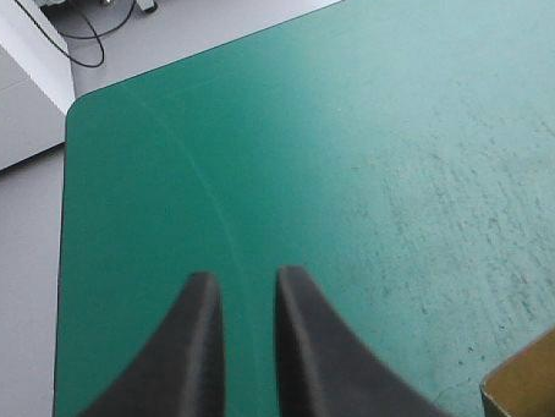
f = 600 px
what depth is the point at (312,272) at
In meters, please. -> about 0.56 m
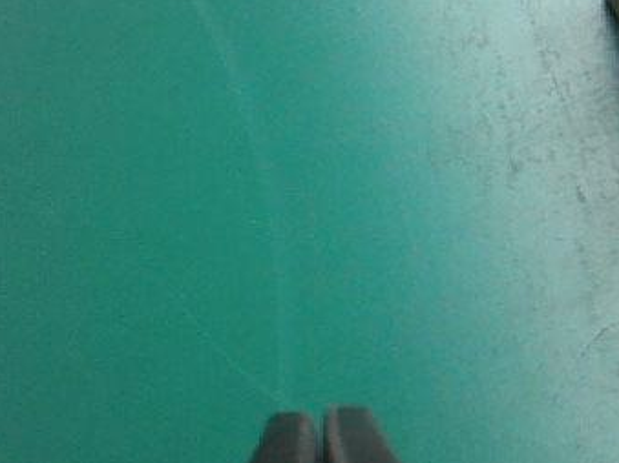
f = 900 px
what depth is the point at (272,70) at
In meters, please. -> about 0.50 m
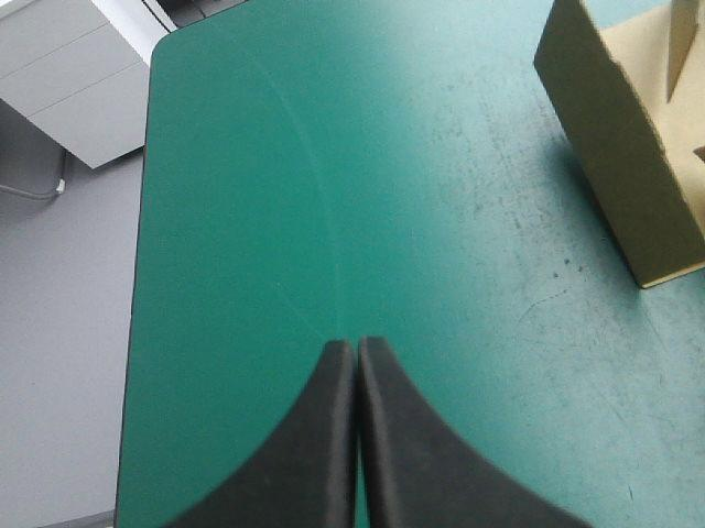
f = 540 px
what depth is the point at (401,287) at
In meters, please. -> about 0.42 m
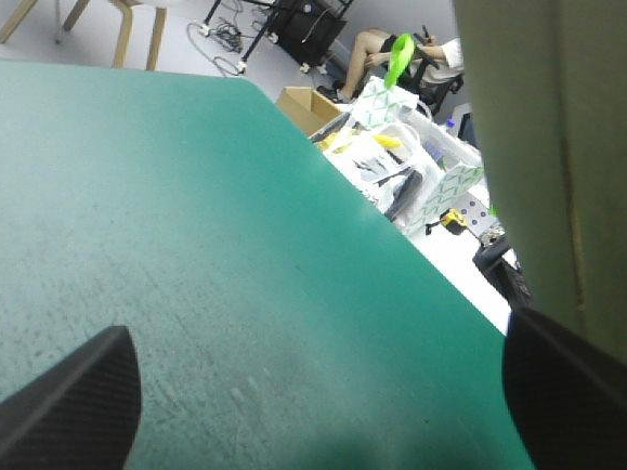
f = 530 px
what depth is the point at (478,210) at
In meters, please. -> about 1.43 m
